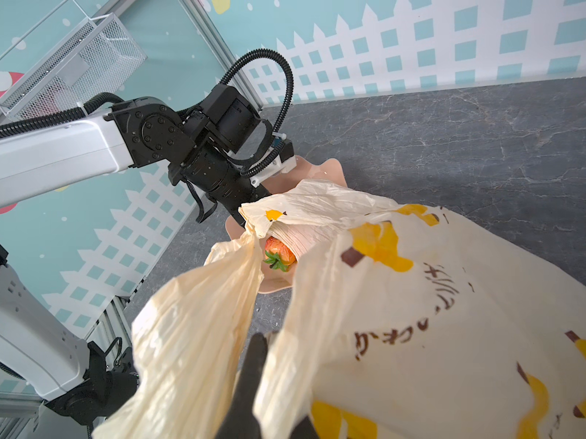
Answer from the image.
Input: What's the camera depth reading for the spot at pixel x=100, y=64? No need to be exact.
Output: Approx. 44 cm
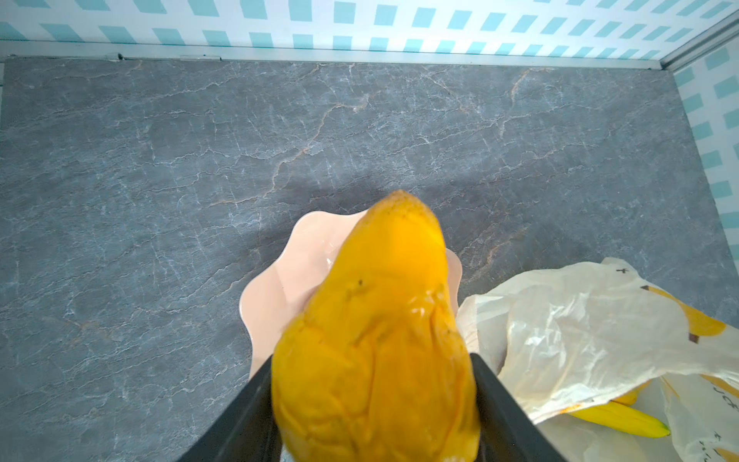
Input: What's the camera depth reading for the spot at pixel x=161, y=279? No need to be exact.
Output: Approx. 30 cm
